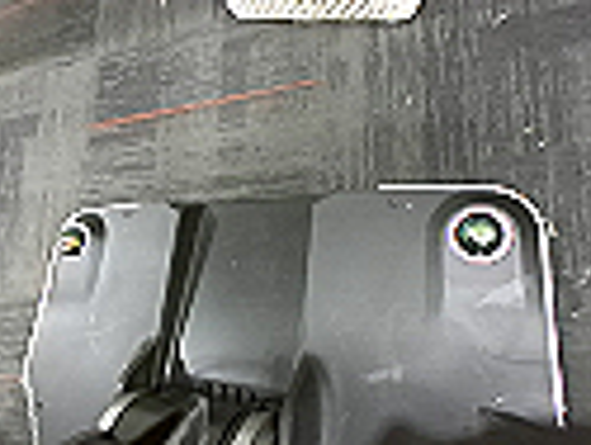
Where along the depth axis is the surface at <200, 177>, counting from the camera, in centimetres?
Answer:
87.9 centimetres
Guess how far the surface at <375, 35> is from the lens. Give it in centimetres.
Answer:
79.1 centimetres
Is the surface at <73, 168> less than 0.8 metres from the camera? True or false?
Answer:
False
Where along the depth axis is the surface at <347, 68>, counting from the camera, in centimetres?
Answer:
80.1 centimetres
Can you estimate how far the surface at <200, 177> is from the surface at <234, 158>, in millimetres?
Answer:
86 millimetres
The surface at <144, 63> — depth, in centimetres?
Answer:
99.4 centimetres
